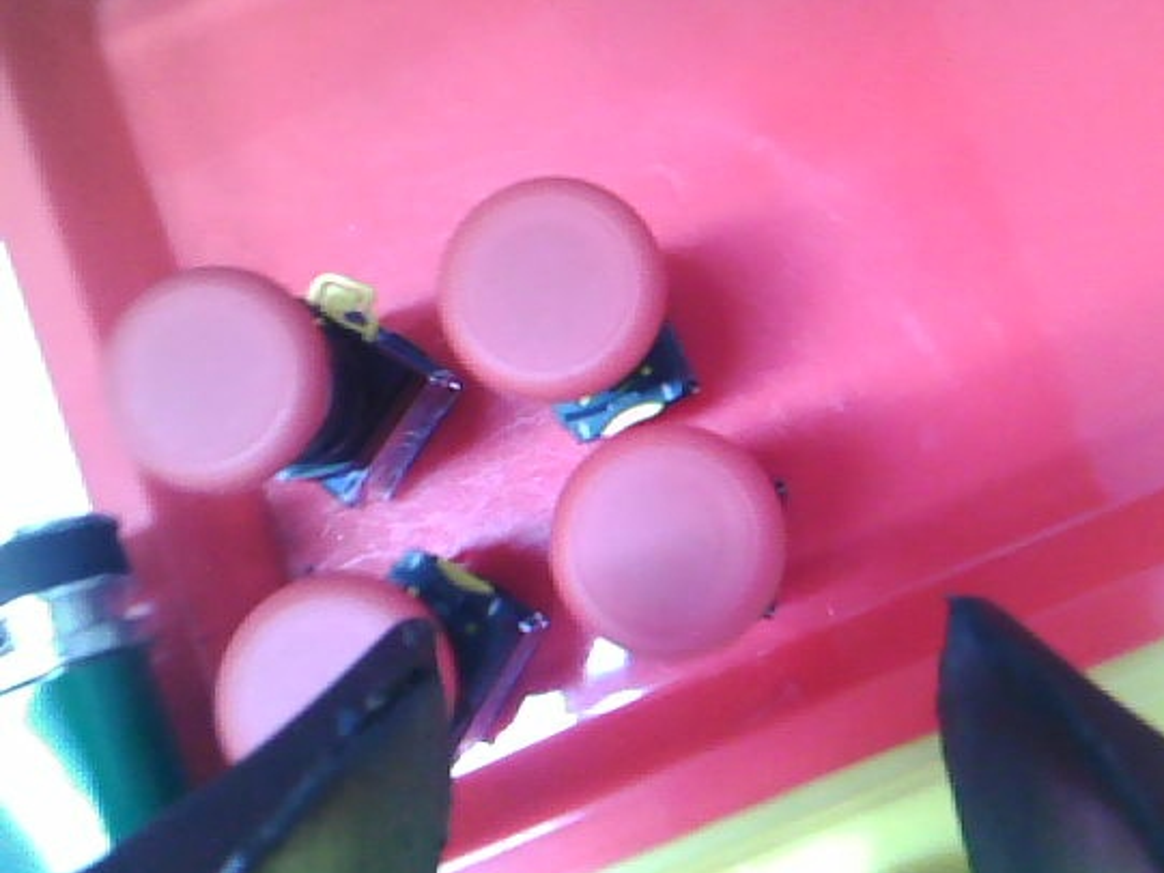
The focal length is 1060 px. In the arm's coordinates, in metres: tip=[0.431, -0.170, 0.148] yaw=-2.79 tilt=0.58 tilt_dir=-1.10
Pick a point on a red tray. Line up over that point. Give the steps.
Red tray: pixel (971, 166)
Going straight down, the gripper lands at: (749, 664)
Error right in the image ≈ 0.056 m
Error up in the image ≈ 0.113 m
Image right, in the arm's axes = (cos(yaw), sin(yaw)) = (cos(-2.79), sin(-2.79)) = (-0.939, -0.344)
Image up, in the arm's axes = (-sin(yaw), cos(yaw)) = (0.344, -0.939)
Move = error right * image right + error up * image up = 0.056 * (-0.939, -0.344) + 0.113 * (0.344, -0.939) = (-0.014, -0.125) m
Target = tip + move = (0.431, -0.170) + (-0.014, -0.125) = (0.417, -0.295) m
Length of the move = sqrt((-0.014)^2 + (-0.125)^2) = 0.126 m
Lined up before the move (within 0.02 m)? 0.126 >= 0.02, so no
